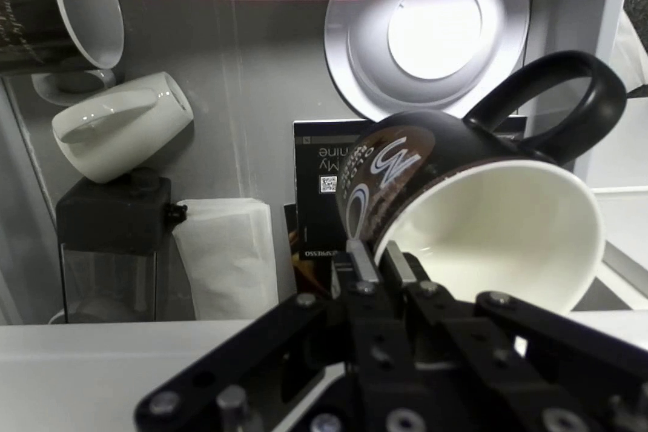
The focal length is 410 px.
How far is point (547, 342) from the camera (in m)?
0.10
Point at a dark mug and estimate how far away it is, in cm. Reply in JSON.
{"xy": [25, 30], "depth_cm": 29.6}
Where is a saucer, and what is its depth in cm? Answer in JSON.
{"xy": [340, 42], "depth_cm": 35.7}
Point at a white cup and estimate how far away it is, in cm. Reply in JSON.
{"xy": [122, 129], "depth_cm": 34.2}
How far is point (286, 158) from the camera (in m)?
0.41
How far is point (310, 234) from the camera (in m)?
0.43
